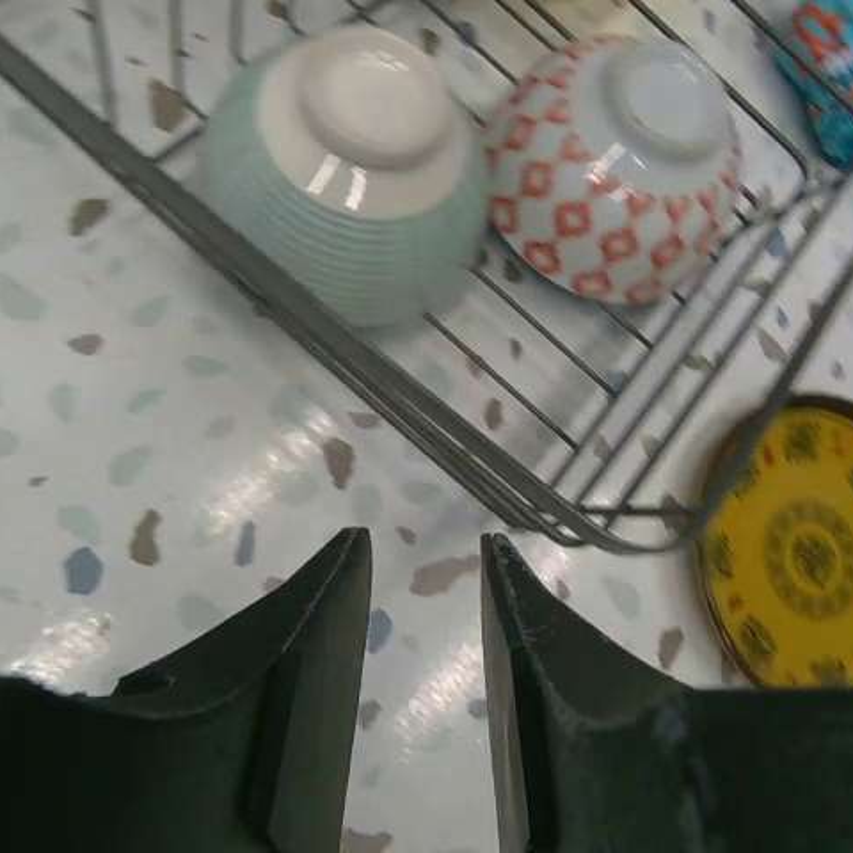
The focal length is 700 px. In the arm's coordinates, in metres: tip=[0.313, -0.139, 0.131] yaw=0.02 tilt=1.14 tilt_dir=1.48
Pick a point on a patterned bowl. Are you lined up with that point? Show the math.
Patterned bowl: pixel (612, 143)
Where the gripper would land if it went straight down: (356, 583)
Offset right in the picture ≈ 0.076 m
Offset up in the picture ≈ 0.153 m
Picture right, in the arm's axes = (cos(yaw), sin(yaw)) = (cos(0.02), sin(0.02)) = (1.000, 0.020)
Picture up, in the arm's axes = (-sin(yaw), cos(yaw)) = (-0.020, 1.000)
Move = offset right × picture right + offset up × picture up = 0.076 × (1.000, 0.020) + 0.153 × (-0.020, 1.000) = (0.073, 0.155) m
Target = tip + move = (0.313, -0.139) + (0.073, 0.155) = (0.386, 0.016) m
Distance to move = √(0.073² + 0.155²) = 0.171 m
Lined up (within 0.02 m)? 0.171 ≥ 0.02, so no
